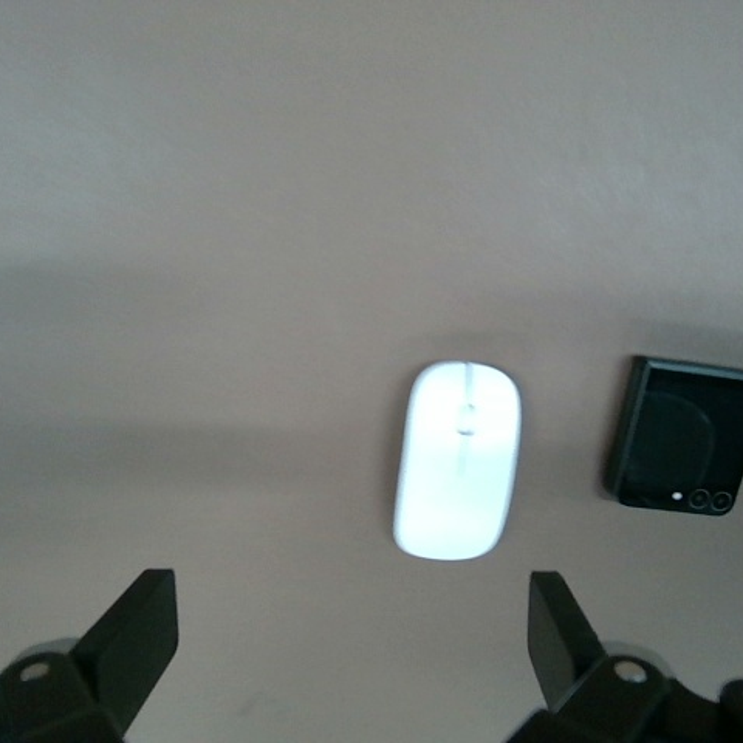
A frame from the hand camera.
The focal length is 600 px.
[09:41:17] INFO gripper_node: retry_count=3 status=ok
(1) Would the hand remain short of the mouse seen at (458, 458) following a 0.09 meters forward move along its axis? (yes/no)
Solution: Yes
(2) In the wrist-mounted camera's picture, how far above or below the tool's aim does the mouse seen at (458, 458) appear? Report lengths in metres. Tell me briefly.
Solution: A correction of 0.01 meters up.
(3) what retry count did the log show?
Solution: it showed 3
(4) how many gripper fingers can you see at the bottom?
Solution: there are two gripper fingers.
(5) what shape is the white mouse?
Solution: it's a long rectangle with rounded corners.
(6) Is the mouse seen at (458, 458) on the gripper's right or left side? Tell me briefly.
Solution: Looks like right.
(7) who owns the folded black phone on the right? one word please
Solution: unknown
